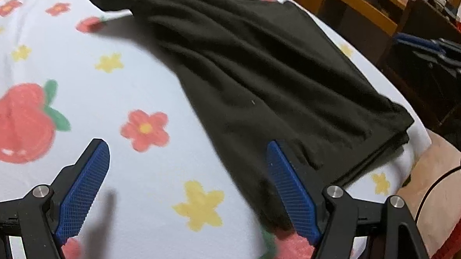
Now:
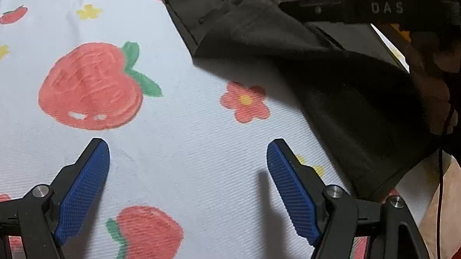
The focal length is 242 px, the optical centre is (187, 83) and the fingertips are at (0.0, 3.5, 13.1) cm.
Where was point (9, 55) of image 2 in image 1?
out of view
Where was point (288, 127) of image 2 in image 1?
[193, 149]
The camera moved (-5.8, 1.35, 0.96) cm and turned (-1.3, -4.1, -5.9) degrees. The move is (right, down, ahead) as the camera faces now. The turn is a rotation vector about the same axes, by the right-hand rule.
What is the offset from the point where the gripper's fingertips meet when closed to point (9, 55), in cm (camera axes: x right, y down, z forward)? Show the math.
In image 1: out of view, so can't triangulate
Depth ~ 15.7 cm
Right of the camera ~ -14.5 cm
Down from the camera ~ -2.3 cm
Offset = (right, down, depth) - fingertips = (-14.5, -2.3, 15.7) - (0.0, 3.5, 13.1) = (-14.5, -5.8, 2.6) cm
Between the fingers? no
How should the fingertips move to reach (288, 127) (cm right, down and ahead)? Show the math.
In image 1: (193, 149)
Lens distortion: too large to triangulate
Depth ~ 14.6 cm
Right of the camera ~ 6.6 cm
Down from the camera ~ 2.9 cm
Offset = (right, down, depth) - fingertips = (6.6, 2.9, 14.6) - (0.0, 3.5, 13.1) = (6.6, -0.6, 1.5) cm
Between the fingers? no
